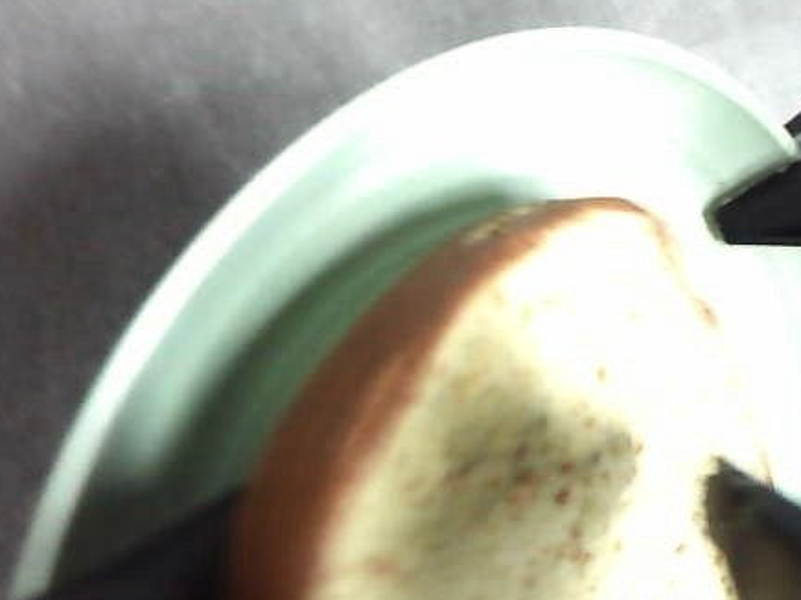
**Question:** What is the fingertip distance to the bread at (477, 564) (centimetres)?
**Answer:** 2.9

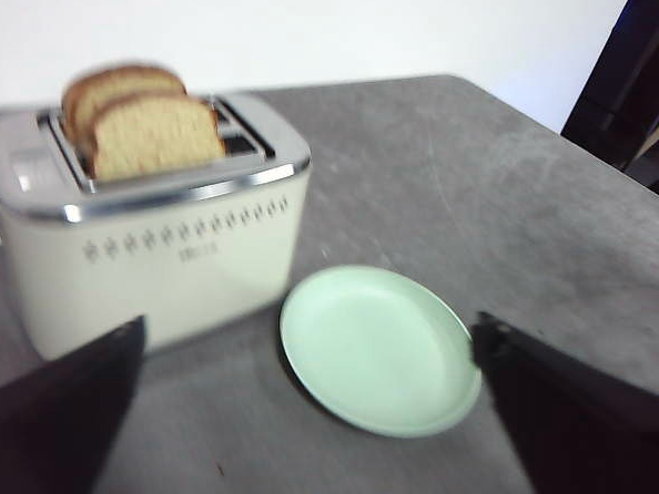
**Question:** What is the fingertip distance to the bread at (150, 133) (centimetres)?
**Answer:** 29.7

